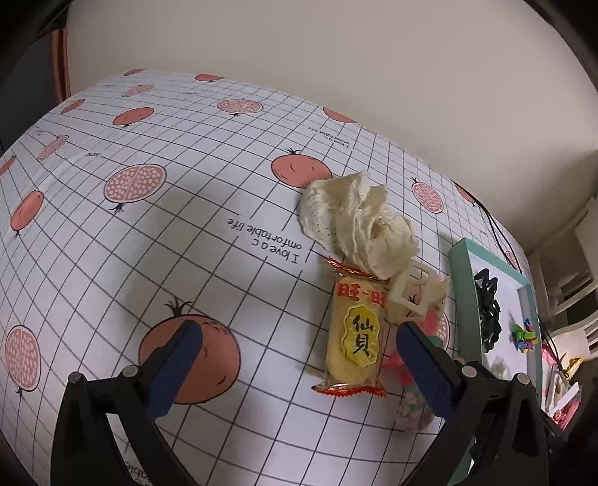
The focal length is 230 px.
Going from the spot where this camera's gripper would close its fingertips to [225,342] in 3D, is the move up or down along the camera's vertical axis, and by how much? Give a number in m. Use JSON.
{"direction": "down", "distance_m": 0.021}

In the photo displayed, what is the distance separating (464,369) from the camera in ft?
0.210

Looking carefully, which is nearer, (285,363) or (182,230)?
(285,363)

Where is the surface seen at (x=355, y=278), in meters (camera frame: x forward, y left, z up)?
(0.163, -0.042, -0.016)

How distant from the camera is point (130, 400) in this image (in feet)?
0.154

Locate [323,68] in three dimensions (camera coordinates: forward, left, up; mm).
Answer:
(326, -48, 360)

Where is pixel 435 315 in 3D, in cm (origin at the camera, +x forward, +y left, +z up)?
(15.6, -11.0, -4.7)

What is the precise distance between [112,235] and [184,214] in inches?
2.77

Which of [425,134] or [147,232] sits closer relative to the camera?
[147,232]

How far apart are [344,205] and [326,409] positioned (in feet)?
0.490

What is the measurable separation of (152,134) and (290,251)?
0.793 ft

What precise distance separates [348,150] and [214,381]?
31.5 cm

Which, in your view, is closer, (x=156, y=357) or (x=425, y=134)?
(x=156, y=357)

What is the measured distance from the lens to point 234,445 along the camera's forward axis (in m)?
0.105

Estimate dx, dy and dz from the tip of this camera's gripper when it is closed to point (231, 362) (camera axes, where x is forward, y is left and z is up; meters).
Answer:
(0.003, 0.043, -0.034)

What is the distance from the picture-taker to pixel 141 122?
0.764 ft

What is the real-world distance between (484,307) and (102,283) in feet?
1.199

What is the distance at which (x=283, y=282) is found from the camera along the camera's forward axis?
17.2 cm

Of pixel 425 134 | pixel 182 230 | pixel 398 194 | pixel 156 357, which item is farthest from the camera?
pixel 425 134

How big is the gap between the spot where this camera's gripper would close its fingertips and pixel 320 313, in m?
0.041

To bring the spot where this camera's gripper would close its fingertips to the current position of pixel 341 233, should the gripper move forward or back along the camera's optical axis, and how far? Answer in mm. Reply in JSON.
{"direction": "forward", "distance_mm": 41}

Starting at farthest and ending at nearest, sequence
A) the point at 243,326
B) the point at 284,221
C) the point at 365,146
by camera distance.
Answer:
the point at 365,146, the point at 284,221, the point at 243,326

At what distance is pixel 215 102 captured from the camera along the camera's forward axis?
0.961 feet

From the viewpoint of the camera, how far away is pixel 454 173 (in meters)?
0.388

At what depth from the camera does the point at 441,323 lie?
191 mm

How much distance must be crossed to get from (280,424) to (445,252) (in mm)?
261

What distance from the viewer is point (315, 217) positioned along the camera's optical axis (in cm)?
18.9
